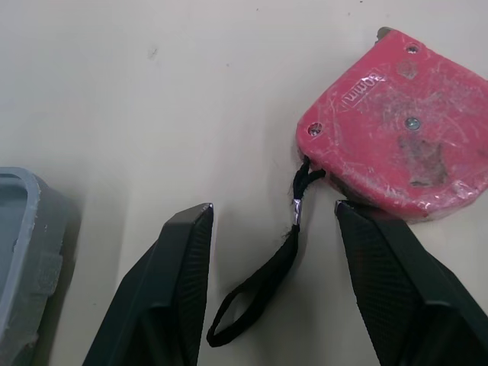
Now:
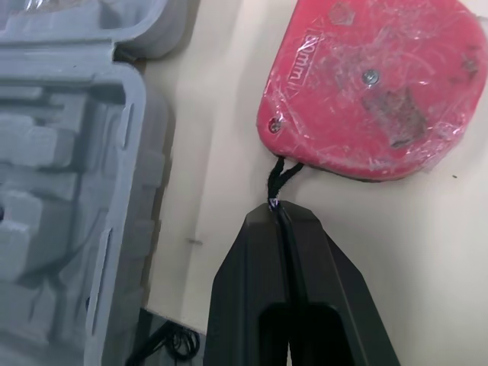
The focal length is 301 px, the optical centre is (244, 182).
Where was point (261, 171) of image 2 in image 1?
moved
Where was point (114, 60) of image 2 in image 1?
out of view
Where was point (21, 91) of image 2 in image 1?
out of view
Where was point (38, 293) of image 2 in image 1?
out of view
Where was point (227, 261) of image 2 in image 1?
on the gripper
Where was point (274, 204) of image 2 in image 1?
on the gripper
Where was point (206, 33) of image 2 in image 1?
out of view
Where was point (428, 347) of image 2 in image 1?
out of view
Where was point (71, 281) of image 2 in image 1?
out of view
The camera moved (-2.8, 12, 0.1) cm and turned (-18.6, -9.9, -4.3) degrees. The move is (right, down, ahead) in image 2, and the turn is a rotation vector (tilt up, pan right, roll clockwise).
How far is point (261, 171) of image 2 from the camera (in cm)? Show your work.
In image 1: it moved, so can't triangulate
Estimated depth ≈ 10.8 cm
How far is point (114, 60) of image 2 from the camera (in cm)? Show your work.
In image 1: out of view, so can't triangulate
Estimated depth ≈ 11.3 cm
